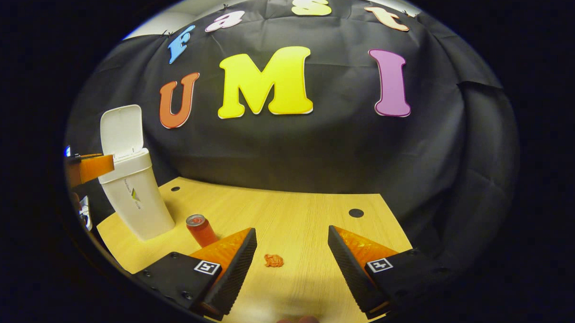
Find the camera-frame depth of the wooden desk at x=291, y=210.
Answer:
Maybe 49.7 cm.
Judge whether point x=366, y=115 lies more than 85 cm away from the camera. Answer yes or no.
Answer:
No.
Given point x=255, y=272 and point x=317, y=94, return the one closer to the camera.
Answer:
Pretty sure it's point x=255, y=272.
